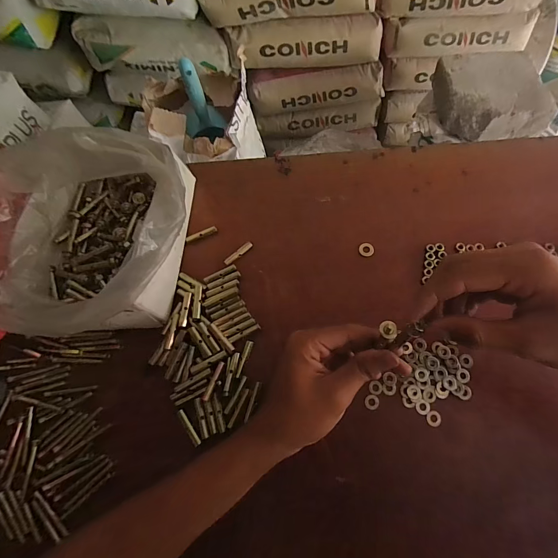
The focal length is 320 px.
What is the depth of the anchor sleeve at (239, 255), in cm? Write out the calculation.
Edge pixels: (224, 265), (252, 242)
Physical size ≈ 4.0 cm
Size in pixels = √((252 - 224)² + (265 - 242)²) = 36 px
Distance from the camera = focal length × physical size / size in pixels = 320 × 4.0 / 36 = 35.6 cm
